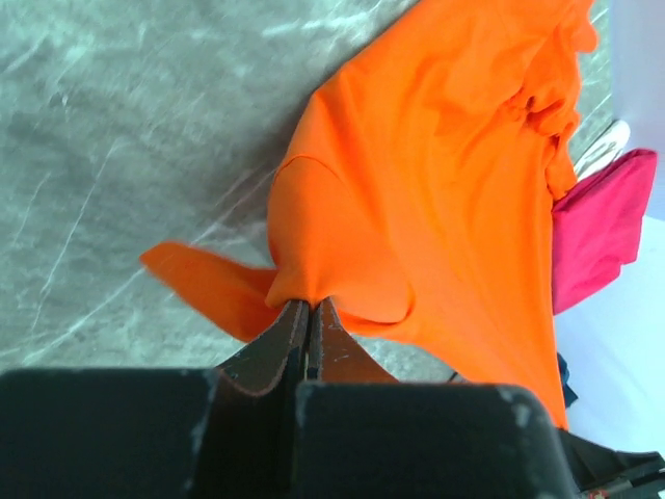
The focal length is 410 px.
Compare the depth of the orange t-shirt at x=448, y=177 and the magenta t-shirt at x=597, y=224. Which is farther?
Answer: the magenta t-shirt
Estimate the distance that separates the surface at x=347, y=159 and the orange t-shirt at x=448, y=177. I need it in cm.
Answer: 17.5 cm
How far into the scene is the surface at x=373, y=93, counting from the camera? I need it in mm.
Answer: 294 mm
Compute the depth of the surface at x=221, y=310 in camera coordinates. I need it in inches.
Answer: 7.2 in
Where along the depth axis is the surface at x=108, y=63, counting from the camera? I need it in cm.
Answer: 20.2 cm
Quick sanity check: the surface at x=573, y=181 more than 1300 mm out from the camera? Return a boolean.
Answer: false
